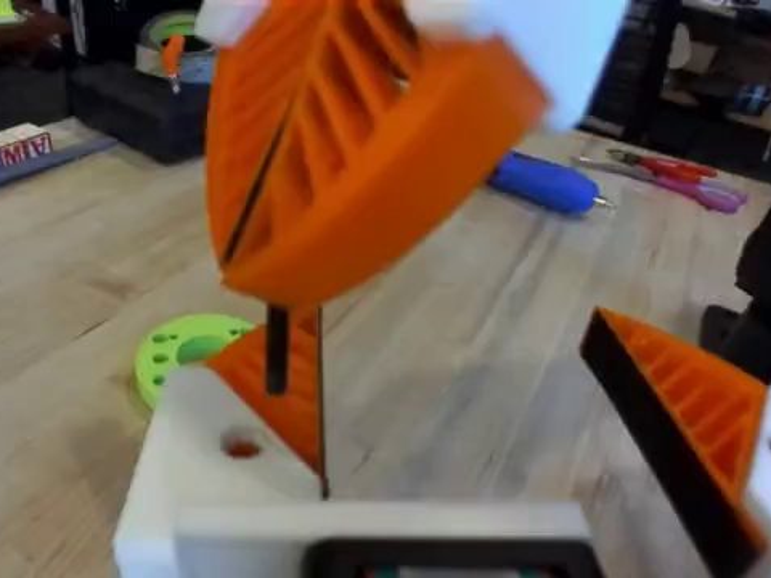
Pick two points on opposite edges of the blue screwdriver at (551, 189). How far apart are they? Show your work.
True size ≈ 4.4 cm
Opposite edges: (546, 206), (559, 166)
Apparent size = √((559 - 546)² + (206 - 166)²) = 42 px
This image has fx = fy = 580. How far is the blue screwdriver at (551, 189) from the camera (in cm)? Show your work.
Depth = focal length × true size / apparent size = 580 × 4.4 / 42 = 60.8 cm
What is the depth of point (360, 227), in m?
0.095
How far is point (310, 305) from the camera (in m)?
0.122
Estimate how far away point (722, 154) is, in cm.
174.8
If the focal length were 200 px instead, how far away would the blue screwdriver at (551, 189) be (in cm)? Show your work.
Depth = focal length × true size / apparent size = 200 × 4.4 / 42 = 21.0 cm
